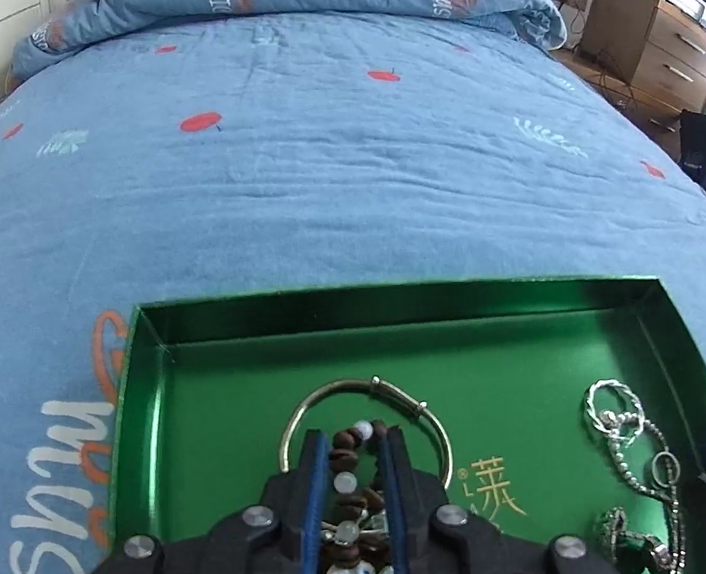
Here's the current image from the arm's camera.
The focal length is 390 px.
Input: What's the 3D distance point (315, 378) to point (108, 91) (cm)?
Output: It comes to 55.8 cm.
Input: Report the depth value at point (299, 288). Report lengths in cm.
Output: Around 16.6 cm.
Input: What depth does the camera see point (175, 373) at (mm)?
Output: Maybe 168 mm.
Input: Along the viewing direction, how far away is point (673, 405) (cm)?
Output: Close to 17.3 cm.
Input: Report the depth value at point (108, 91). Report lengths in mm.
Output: 448 mm or so.
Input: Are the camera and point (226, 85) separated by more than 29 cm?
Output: Yes
